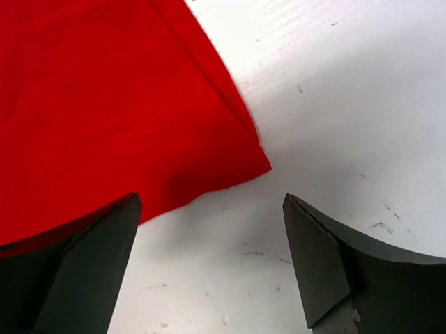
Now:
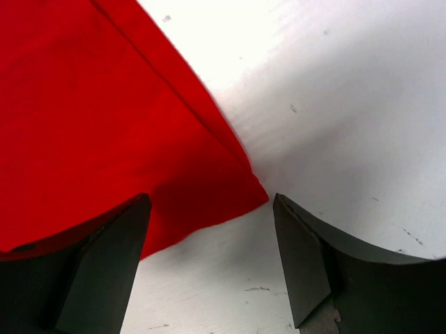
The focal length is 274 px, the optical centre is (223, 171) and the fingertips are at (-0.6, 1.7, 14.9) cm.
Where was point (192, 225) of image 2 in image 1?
[198, 191]
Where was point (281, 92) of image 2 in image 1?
[290, 74]
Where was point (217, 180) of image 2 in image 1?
[227, 148]
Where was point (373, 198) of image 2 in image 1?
[362, 175]
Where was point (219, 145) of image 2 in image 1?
[231, 116]
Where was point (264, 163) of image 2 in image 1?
[269, 136]
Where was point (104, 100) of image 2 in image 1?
[131, 67]
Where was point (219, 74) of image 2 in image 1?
[237, 52]
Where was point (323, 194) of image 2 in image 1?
[319, 168]
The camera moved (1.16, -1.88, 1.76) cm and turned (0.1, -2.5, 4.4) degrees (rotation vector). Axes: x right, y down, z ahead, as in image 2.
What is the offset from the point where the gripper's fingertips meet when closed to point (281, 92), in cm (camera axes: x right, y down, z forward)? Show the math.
In image 1: (290, 74)
Lens distortion: small
With the camera's turn undone = (290, 74) rotated by (-0.1, 2.5, -4.4) degrees = (295, 68)
Parallax in y = 68 − 92 = -24 px
Pixels from centre = 68 − 171 = -103 px
Depth = (focal length × move down − pixels from centre × move ahead) / parallax = (274 × (-1.88) − (-103) × 1.76) / (-24) = (-515.12 − (-181.28)) / (-24) = -333.84 / (-24) = 13.9 cm
Right of the camera = (x − centre x) × depth / focal length = (281 − 223) × 13.9 / 274 = 2.9 cm
Down from the camera = (y − centre y) × depth / focal length = (92 − 171) × 13.9 / 274 = -4.0 cm
From the fingertips = (right, down, depth) − fingertips = (2.9, -4.0, 13.9) − (-0.6, 1.7, 14.9) = (3.5, -5.7, -1.0) cm
Would closing now pinch that exact spot? no
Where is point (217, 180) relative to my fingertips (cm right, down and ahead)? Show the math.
In image 1: (227, 148)
Lens distortion: small
With the camera's turn undone = (227, 148) rotated by (-0.1, 2.5, -4.4) degrees = (237, 148)
Parallax in y = 148 − 180 = -32 px
Pixels from centre = 148 − 171 = -23 px
Depth = (focal length × move down − pixels from centre × move ahead) / parallax = (274 × (-1.88) − (-23) × 1.76) / (-32) = (-515.12 − (-40.48)) / (-32) = -474.64 / (-32) = 14.8 cm
Right of the camera = (x − centre x) × depth / focal length = (217 − 223) × 14.8 / 274 = -0.3 cm
Down from the camera = (y − centre y) × depth / focal length = (180 − 171) × 14.8 / 274 = 0.5 cm
From the fingertips = (right, down, depth) − fingertips = (-0.3, 0.5, 14.8) − (-0.6, 1.7, 14.9) = (0.3, -1.2, -0.1) cm
Would closing now pinch that exact spot? maybe
